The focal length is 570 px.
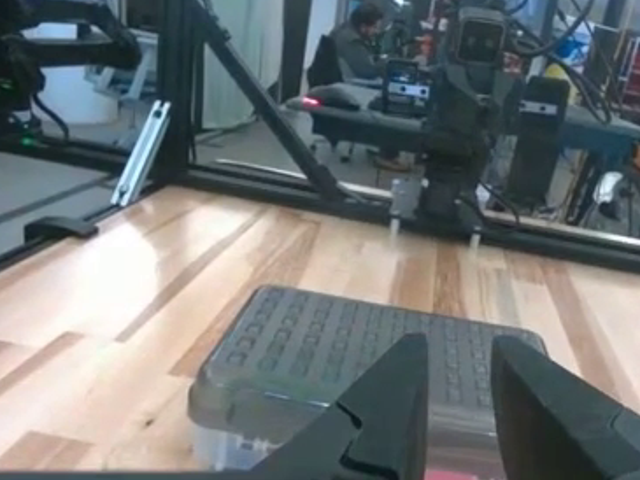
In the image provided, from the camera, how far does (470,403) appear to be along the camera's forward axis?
29.2 cm

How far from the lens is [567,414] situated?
68mm

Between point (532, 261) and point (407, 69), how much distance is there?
29.3cm

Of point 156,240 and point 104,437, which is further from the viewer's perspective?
point 156,240

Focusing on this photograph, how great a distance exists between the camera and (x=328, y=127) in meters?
1.265

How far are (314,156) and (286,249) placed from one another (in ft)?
0.613

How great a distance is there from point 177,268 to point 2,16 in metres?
0.452

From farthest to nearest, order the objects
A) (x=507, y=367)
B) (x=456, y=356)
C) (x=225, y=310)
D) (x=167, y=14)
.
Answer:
(x=167, y=14)
(x=225, y=310)
(x=456, y=356)
(x=507, y=367)

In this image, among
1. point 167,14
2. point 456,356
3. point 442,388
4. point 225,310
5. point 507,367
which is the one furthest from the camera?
point 167,14

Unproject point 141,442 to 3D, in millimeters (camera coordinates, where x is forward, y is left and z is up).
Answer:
(339, 100, -116)

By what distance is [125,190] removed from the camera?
71.0cm

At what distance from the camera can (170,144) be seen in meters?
0.785

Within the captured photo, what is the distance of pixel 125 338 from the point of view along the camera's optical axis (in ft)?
1.433

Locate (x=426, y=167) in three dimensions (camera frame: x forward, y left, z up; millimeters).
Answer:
(733, -141, 95)

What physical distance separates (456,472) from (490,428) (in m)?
0.032

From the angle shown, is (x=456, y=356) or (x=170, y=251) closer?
(x=456, y=356)

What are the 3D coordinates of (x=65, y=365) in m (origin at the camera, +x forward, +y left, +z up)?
(0.401, 0.165, -0.083)

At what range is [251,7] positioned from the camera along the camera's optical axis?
4.856 metres

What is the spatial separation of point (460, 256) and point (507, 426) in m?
0.611

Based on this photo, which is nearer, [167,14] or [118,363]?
[118,363]

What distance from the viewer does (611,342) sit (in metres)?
0.512

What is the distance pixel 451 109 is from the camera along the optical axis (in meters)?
0.544

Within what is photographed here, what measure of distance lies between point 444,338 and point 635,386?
0.217m
